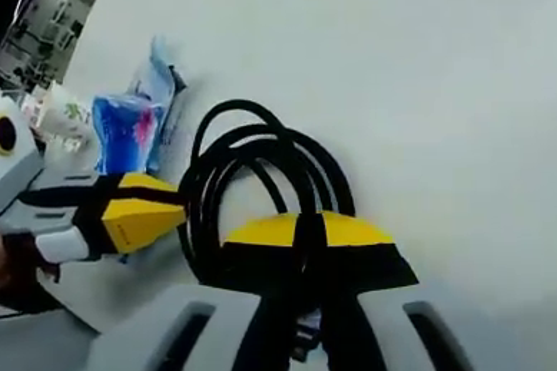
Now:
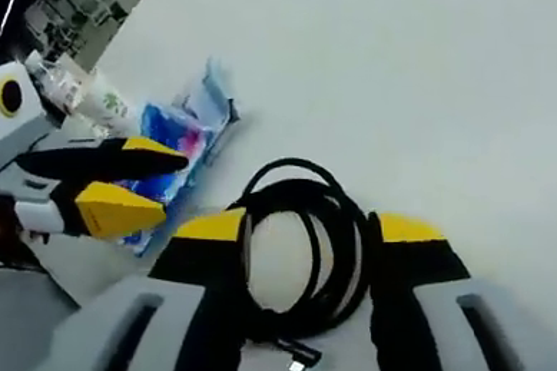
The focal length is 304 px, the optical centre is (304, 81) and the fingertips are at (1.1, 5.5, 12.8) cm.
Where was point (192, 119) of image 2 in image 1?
[144, 102]
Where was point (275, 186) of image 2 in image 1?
[219, 143]
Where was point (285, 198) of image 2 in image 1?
[234, 154]
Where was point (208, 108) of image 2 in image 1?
[157, 85]
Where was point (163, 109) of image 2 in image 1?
[113, 99]
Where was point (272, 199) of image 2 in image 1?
[222, 159]
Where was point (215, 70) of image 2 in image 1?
[160, 47]
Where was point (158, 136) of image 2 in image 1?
[112, 128]
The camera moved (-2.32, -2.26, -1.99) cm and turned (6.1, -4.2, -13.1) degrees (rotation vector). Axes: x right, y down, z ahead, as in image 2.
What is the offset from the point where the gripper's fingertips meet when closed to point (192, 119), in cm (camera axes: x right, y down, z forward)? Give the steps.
Same point in image 1: (144, 102)
Lens distortion: too large to triangulate
Depth by eye ≈ 25.2 cm
Right of the camera ≈ -9.9 cm
Down from the camera ≈ 3.3 cm
From the fingertips = (right, down, depth) - fingertips = (-9.9, 3.3, 25.2) - (1.1, 5.5, 12.8) = (-11.0, -2.2, 12.4) cm
Would the fingertips close on that exact spot? no
